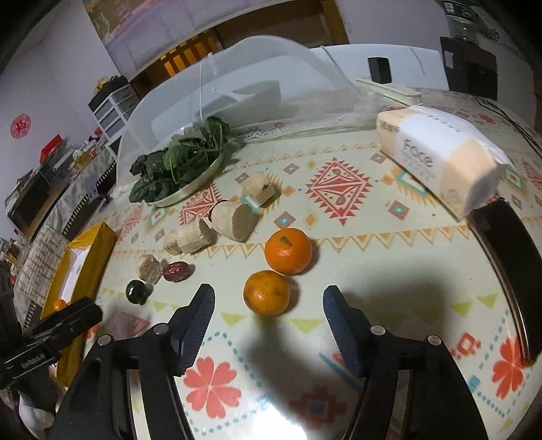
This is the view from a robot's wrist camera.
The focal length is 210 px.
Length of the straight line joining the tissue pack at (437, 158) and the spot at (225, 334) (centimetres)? 23.0 cm
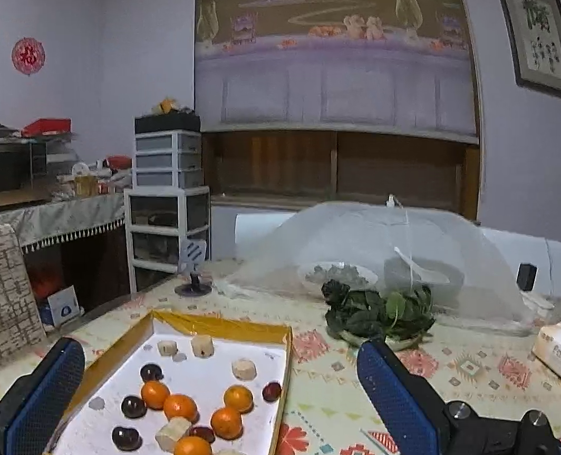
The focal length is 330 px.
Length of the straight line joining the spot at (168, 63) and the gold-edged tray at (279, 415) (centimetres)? 197.1 cm
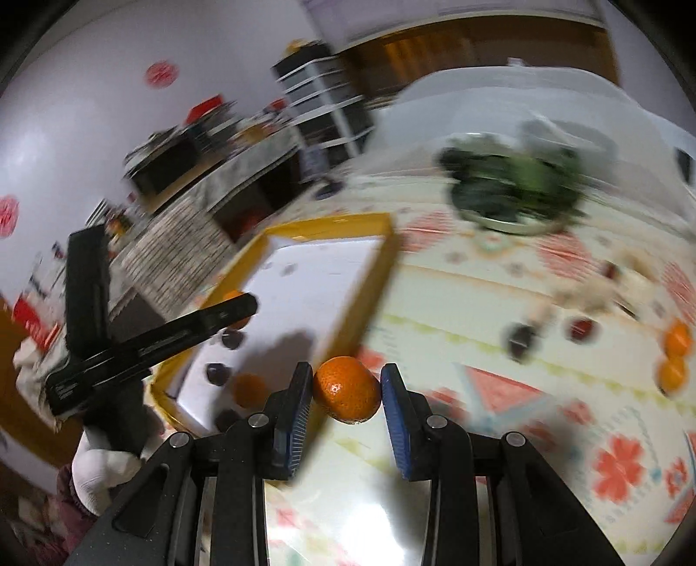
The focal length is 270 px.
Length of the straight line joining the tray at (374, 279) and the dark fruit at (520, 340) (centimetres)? 14.8 cm
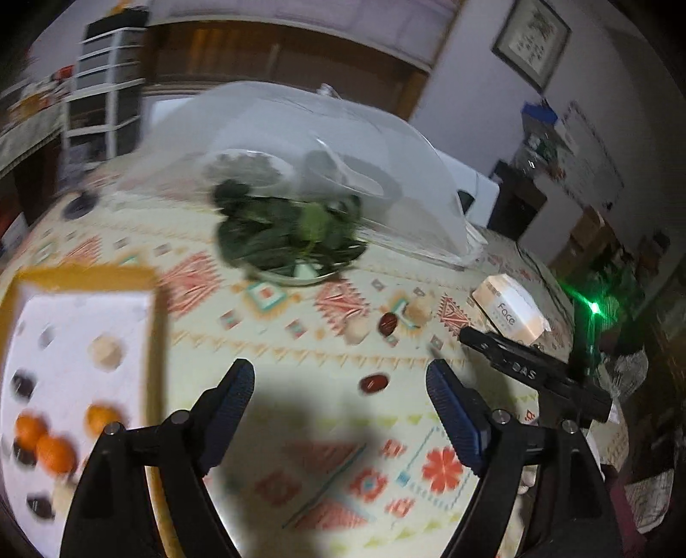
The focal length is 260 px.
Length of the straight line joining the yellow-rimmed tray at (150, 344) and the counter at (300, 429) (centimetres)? 14.3 cm
